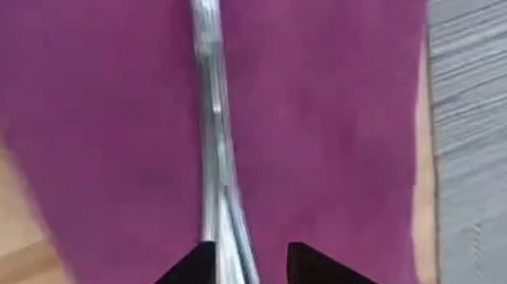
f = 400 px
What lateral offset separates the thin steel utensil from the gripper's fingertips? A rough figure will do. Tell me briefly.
Something like 9 millimetres to the left.

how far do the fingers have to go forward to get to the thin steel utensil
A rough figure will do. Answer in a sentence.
I'd say 27 millimetres.

